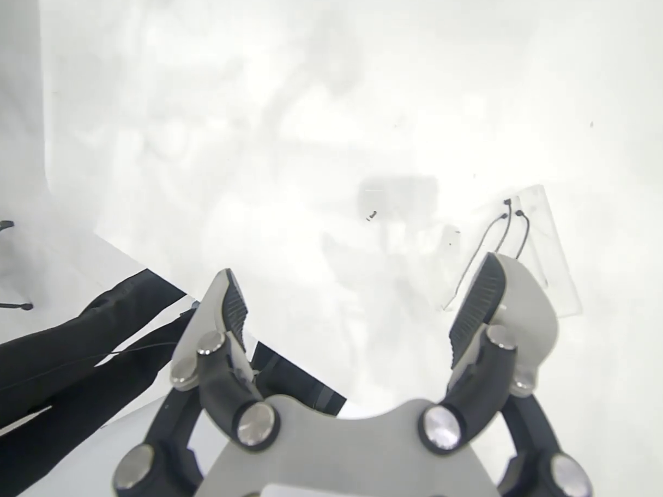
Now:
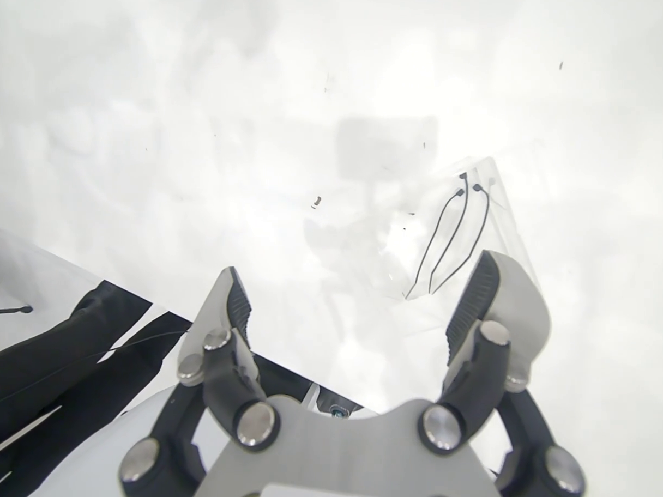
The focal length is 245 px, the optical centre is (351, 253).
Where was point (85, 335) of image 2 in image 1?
[93, 335]
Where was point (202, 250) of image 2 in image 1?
[254, 250]
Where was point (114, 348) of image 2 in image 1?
[115, 352]
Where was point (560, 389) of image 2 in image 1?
[592, 415]
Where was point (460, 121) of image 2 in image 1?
[508, 158]
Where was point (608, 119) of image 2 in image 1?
[632, 166]
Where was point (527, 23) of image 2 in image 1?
[566, 90]
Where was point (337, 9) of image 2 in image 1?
[414, 69]
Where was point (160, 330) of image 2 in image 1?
[160, 339]
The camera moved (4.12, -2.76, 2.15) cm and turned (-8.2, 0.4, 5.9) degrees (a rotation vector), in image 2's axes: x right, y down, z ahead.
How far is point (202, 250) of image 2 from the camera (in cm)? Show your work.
Same point in image 1: (254, 250)
Lens distortion: small
Without the rotation = (254, 250) rotated by (8.2, -0.4, -5.9) degrees = (250, 225)
Disparity in x = 250 - 202 = 48 px
Pixels from centre = 250 - 351 = -101 px
Depth = (focal length * move right - pixels from centre * move ahead) / disparity = (245 * 4.12 - (-101) * 2.15) / 48 = (1009.4 - (-217.15)) / 48 = 1226.55 / 48 = 25.6 cm
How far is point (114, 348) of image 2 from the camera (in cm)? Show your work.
Same point in image 1: (115, 352)
Lens distortion: small
Without the rotation = (115, 352) rotated by (8.2, -0.4, -5.9) degrees = (133, 336)
Disparity in x = 133 - 114 = 19 px
Pixels from centre = 133 - 351 = -218 px
Depth = (focal length * move right - pixels from centre * move ahead) / disparity = (245 * 4.12 - (-218) * 2.15) / 19 = (1009.4 - (-468.7)) / 19 = 1478.1 / 19 = 77.8 cm
